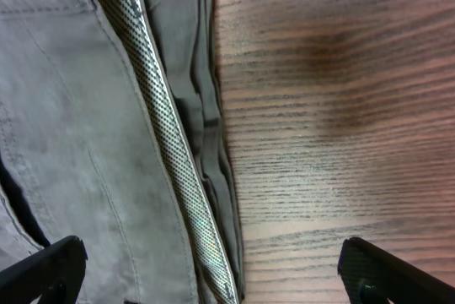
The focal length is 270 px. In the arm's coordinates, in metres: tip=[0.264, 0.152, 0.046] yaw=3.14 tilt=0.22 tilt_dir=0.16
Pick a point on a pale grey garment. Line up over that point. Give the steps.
Pale grey garment: at (38, 54)
Spot straight below the gripper: (235, 171)
Gap right in the image ~ -0.092 m
Gap up in the image ~ 0.057 m
Image right, in the arm's axes = (cos(yaw), sin(yaw)) = (cos(3.14), sin(3.14)) = (-1.000, 0.002)
Image up, in the arm's axes = (-sin(yaw), cos(yaw)) = (-0.002, -1.000)
Move = gap right * image right + gap up * image up = -0.092 * (-1.000, 0.002) + 0.057 * (-0.002, -1.000) = (0.092, -0.057) m
New position = tip + move = (0.264, 0.152) + (0.092, -0.057) = (0.356, 0.095) m
Distance to move = sqrt(0.092**2 + (-0.057)**2) = 0.108 m
Lined up already (within 0.02 m)? 0.108 >= 0.02, so no
